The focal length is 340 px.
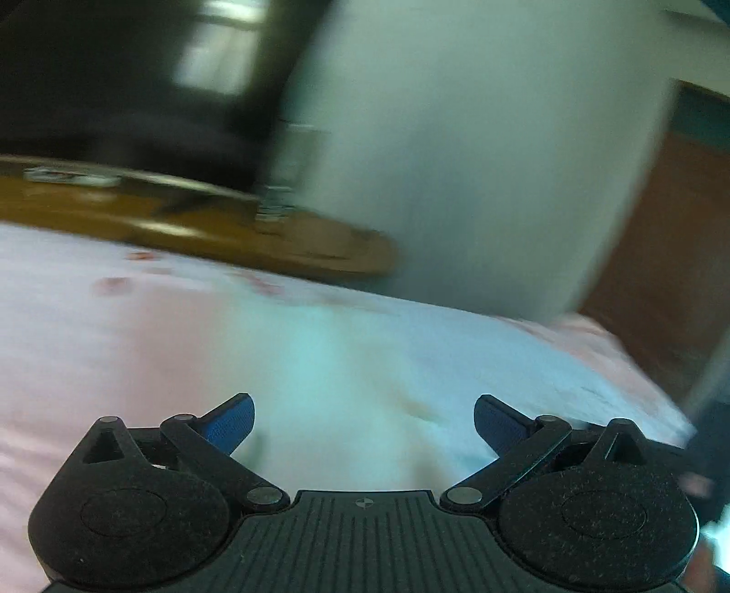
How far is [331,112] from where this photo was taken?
0.900 meters

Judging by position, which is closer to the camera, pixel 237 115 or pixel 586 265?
pixel 237 115

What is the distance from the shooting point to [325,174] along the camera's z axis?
1011 mm

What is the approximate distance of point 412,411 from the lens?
0.985ft

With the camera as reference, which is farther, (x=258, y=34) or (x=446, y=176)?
(x=446, y=176)

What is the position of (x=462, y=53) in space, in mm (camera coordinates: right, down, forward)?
(331, -895, 856)

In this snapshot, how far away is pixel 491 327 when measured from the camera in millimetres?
569

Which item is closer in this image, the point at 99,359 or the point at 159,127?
the point at 99,359

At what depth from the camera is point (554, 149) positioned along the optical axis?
3.757 feet

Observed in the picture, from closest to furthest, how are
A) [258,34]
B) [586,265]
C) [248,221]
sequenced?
[258,34] → [248,221] → [586,265]

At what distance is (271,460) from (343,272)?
0.586m

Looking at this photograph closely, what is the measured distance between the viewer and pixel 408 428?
0.279 m

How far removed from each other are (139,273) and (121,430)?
29.4 cm

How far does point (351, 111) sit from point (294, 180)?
299 millimetres

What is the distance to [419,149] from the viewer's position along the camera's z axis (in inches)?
41.14

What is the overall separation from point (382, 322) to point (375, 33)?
94.3cm

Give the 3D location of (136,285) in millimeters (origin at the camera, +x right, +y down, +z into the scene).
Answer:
(-227, -33, 284)

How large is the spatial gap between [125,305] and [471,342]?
17.42 inches

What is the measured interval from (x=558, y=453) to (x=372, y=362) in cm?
26.5

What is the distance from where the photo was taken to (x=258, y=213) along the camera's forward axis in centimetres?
85.6

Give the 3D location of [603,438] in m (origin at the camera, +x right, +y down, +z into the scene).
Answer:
(0.067, 0.033, 0.074)

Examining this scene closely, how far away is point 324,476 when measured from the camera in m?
0.205

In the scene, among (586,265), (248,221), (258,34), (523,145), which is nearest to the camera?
(258,34)
